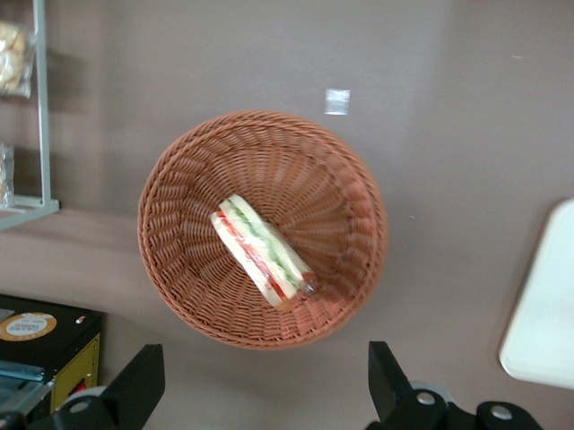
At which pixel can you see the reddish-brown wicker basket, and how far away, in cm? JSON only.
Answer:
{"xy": [178, 270], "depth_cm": 45.5}

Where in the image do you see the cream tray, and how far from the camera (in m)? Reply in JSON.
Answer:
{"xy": [543, 332], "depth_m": 0.486}

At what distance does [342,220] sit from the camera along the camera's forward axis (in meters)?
0.447

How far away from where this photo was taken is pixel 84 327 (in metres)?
0.451

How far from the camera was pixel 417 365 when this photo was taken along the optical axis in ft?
1.659

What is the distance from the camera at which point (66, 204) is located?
1.524 ft

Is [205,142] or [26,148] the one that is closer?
[205,142]

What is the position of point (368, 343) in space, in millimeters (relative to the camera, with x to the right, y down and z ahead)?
(113, 178, 500)

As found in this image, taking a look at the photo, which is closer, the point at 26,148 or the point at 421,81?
the point at 421,81

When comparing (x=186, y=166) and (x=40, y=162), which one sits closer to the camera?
(x=186, y=166)

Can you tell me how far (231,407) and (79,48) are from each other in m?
0.535

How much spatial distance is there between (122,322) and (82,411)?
45.5 cm

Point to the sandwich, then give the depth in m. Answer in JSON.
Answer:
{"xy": [263, 254], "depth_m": 0.376}

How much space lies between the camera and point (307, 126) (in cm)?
37.6

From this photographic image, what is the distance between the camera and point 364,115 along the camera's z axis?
428 millimetres

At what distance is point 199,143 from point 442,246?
0.338 meters

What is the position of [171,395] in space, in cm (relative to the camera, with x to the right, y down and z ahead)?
(-18.1, 26.9, 53.0)

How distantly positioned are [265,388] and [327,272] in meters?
0.212

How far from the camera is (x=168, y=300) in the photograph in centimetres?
43.5

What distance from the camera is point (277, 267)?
1.197ft
